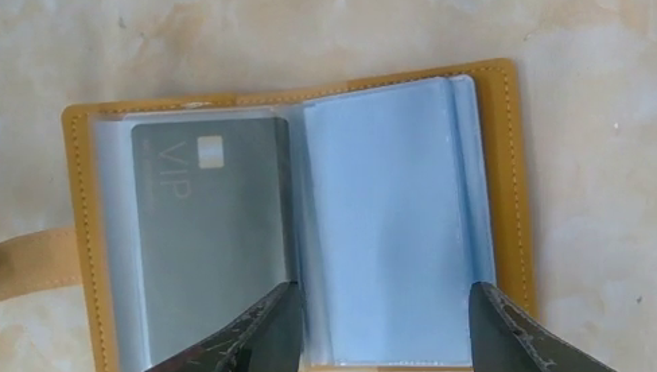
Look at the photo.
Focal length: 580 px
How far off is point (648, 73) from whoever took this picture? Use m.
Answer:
Point (648, 73) sits about 0.172 meters away.
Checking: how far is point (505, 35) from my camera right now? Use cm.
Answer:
That's 18.8 centimeters.
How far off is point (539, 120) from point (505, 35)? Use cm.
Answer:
I get 3.0 centimeters.
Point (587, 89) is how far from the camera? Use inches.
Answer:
The camera is 7.0 inches from point (587, 89).
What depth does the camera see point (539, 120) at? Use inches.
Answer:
Close to 7.3 inches.
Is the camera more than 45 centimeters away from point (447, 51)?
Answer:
Nope.
